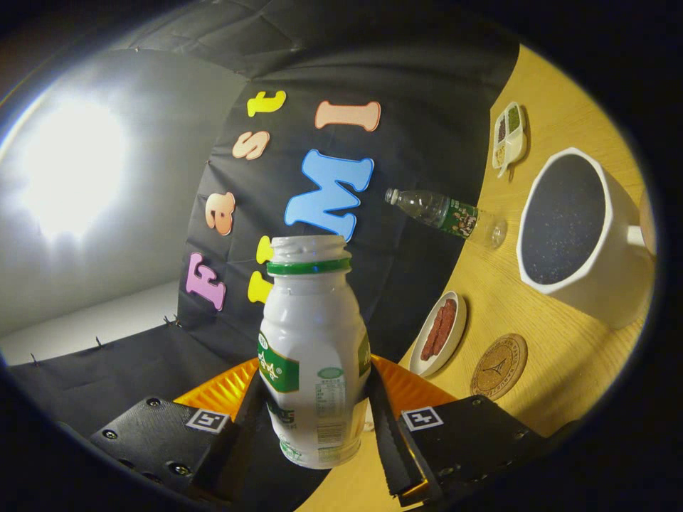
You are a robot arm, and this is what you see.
Length of the straight line joining the spot at pixel column 312, row 381 and the spot at pixel column 159, row 153, in centimetres? Answer: As the crow flies, the spot at pixel column 312, row 381 to the spot at pixel column 159, row 153 is 147.7 cm.
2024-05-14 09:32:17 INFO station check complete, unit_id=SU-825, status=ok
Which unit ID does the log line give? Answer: The log line gives the unit ID SU-825.
the depth at the white bottle at column 313, row 355, in centimetres? Answer: Measured from the camera, the white bottle at column 313, row 355 is 8.7 cm away.
Distance between the spot at pixel column 277, row 138 and the white bottle at column 313, row 355 please
I need it in centimetres. Answer: From the spot at pixel column 277, row 138 to the white bottle at column 313, row 355 it is 105.8 cm.
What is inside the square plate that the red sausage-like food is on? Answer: That plate is oval, not square.
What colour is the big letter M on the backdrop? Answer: The big letter M is blue.
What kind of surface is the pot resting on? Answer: It is resting on a light wooden tabletop.
So how far away from us is the spot at pixel column 317, row 209 in this picture, in centimetres? Answer: Measured from the camera, the spot at pixel column 317, row 209 is 86.6 cm away.
